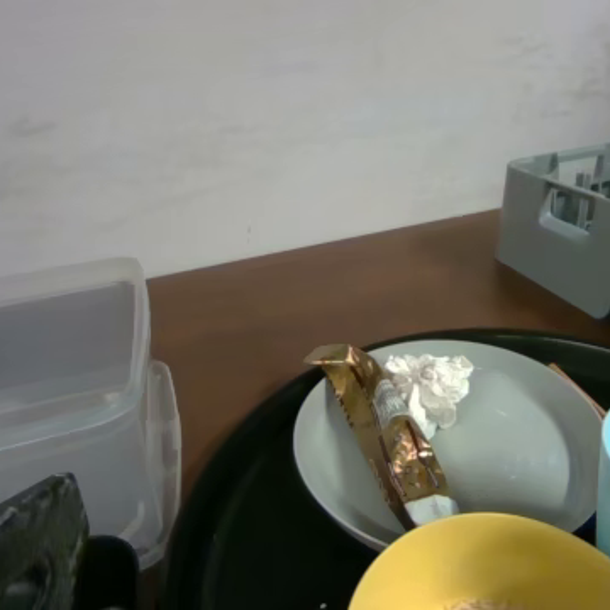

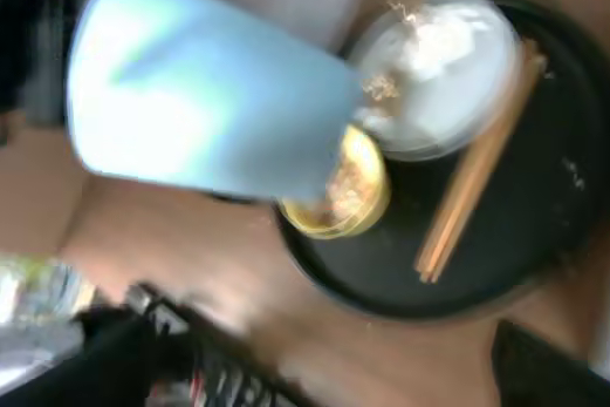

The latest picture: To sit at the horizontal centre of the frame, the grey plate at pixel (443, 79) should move left.
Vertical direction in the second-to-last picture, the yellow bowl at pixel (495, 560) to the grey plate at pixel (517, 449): up.
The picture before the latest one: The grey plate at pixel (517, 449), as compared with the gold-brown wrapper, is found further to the right in the image.
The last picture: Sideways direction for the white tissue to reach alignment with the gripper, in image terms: left.
